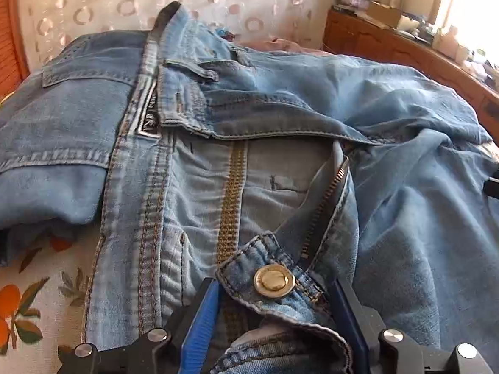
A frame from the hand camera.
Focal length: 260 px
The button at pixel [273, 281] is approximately 18mm in width.
